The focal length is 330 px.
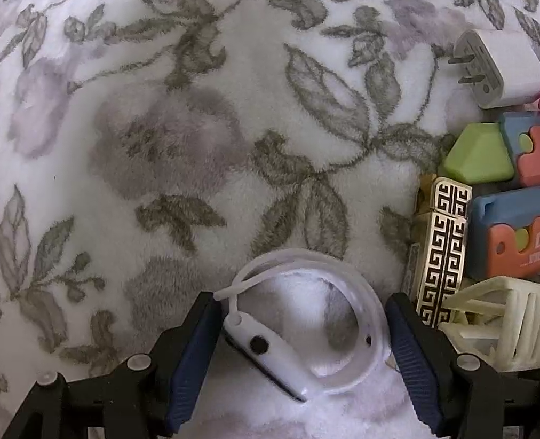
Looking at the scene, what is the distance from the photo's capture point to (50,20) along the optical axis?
0.479 ft

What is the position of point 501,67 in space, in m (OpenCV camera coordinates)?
(0.111, -0.074, 0.117)

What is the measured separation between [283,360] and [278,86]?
0.368ft

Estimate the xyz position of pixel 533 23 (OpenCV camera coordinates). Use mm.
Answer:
(194, -149, 153)

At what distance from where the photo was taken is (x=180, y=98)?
13.7cm

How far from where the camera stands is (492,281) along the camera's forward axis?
0.089 m

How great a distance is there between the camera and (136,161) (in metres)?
0.132

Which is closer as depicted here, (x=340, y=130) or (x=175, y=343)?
(x=175, y=343)

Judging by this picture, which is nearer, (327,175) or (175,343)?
(175,343)

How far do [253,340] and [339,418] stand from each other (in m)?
0.060

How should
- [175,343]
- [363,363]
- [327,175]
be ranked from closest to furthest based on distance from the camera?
[175,343] < [363,363] < [327,175]

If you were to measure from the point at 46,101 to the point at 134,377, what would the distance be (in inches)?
5.81

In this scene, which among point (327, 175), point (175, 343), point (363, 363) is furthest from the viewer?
point (327, 175)

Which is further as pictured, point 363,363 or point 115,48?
point 115,48

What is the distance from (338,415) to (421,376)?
0.193ft

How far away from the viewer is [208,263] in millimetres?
126

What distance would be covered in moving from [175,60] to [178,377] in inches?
5.31

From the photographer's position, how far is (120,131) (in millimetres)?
134

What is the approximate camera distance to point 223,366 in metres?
0.120

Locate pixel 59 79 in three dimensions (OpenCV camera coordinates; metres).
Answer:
(-0.116, -0.074, 0.139)

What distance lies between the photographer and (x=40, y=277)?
0.124m

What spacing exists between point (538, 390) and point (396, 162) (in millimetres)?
107

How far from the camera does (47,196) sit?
0.424 ft
